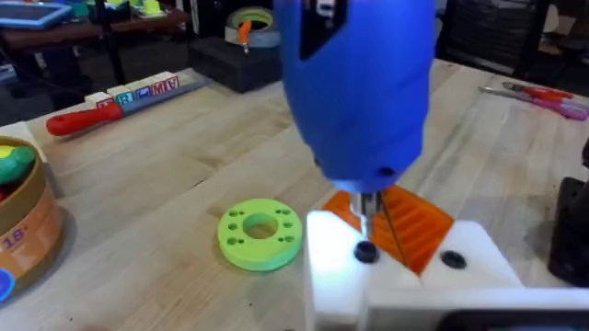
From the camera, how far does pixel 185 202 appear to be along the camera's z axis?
0.403 m

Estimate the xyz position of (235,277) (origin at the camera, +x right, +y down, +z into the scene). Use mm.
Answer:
(-55, 105, 324)

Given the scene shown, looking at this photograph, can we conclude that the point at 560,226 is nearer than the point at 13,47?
Yes

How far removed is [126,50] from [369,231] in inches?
140.80

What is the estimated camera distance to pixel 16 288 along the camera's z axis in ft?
0.942

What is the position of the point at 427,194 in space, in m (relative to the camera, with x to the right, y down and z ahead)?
(0.178, 0.034, 0.440)

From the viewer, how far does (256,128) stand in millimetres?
549

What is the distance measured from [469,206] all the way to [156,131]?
0.461 meters

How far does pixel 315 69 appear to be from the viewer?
0.082 metres

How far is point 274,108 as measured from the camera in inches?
23.86

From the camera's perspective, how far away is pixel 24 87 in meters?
2.193

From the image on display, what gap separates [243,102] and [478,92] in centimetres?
50.5

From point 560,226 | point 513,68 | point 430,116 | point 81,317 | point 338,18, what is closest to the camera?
point 338,18

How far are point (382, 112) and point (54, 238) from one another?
347mm

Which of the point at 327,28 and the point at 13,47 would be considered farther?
the point at 13,47

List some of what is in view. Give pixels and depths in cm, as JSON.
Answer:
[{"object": "dark screw", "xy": [365, 253], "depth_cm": 11.0}, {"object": "screwdriver", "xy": [354, 87], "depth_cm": 8.0}, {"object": "holder", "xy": [420, 236], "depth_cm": 12.1}]

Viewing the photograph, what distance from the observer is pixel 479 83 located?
764 millimetres

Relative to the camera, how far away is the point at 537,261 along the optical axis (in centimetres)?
36.2
